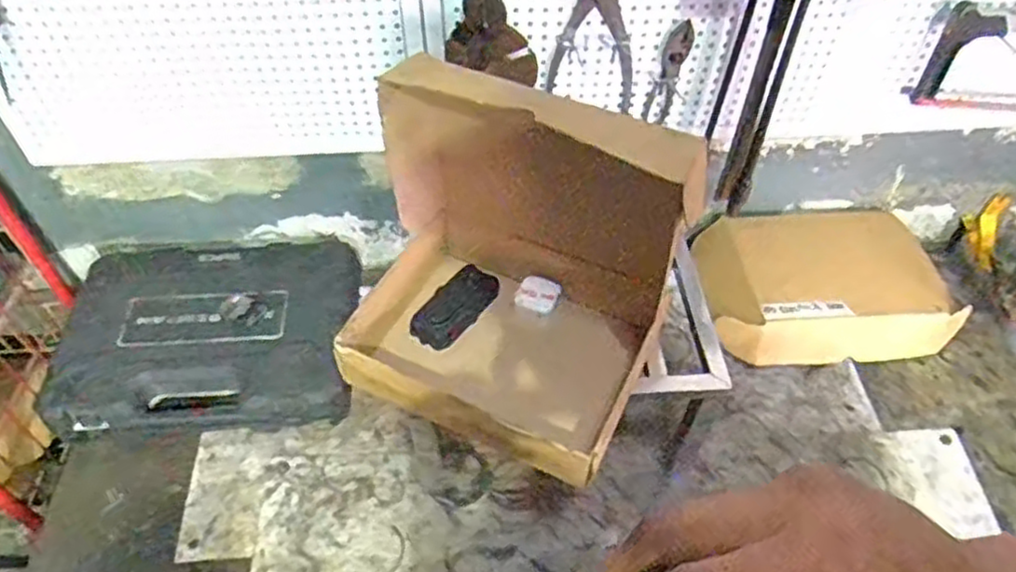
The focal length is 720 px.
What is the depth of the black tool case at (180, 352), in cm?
99.4
